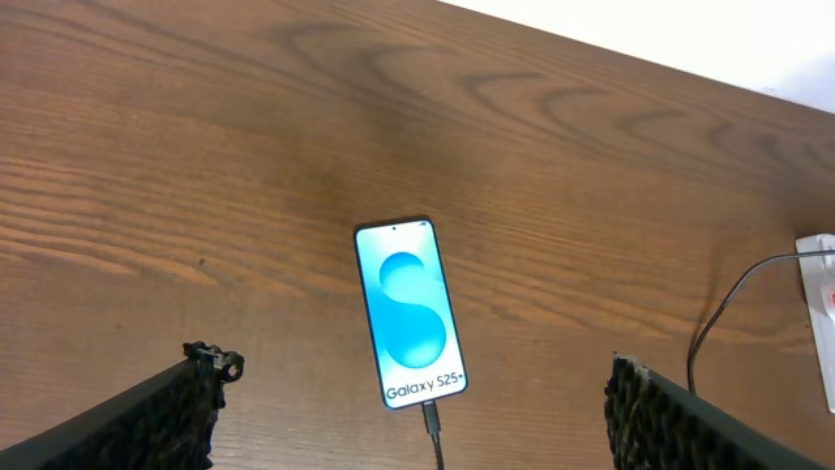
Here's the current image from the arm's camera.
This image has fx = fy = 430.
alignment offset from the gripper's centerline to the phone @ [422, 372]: right 1 millimetre; down 193 millimetres
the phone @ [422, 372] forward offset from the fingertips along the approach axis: 204 millimetres
